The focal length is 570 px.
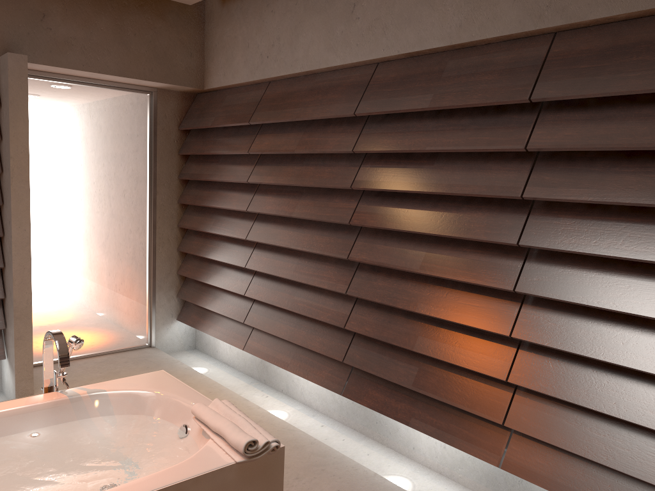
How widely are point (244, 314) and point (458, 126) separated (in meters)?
2.02

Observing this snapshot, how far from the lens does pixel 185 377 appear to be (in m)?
3.84

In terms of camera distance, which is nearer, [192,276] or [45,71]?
[45,71]

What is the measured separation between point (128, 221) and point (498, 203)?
2.88 meters

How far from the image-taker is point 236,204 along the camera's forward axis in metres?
3.85

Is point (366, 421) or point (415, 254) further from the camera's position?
point (366, 421)

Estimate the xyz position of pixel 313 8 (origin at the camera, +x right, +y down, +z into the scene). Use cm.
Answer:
(-8, -136, 326)

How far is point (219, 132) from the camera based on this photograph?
4.10 m

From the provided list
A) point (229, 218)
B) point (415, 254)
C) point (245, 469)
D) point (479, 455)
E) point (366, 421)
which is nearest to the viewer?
point (245, 469)

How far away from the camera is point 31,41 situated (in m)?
3.44

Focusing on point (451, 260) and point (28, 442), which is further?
point (451, 260)

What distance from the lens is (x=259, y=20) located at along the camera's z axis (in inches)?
144

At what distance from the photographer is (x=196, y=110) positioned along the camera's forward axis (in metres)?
4.33

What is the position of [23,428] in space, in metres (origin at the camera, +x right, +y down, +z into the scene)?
(-1.10, 0.66, 2.06)

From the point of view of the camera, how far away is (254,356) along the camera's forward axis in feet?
13.3

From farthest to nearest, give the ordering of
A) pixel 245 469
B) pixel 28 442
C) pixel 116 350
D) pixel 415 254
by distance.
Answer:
pixel 116 350
pixel 415 254
pixel 28 442
pixel 245 469

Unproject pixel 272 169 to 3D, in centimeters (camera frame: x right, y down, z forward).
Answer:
(-34, -48, 357)

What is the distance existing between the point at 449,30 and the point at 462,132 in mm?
480

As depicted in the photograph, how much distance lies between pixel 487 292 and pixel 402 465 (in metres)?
1.07

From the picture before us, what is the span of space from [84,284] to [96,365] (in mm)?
587

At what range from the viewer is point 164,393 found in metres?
2.26

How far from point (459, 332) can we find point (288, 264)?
1.27 metres

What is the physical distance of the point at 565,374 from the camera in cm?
219
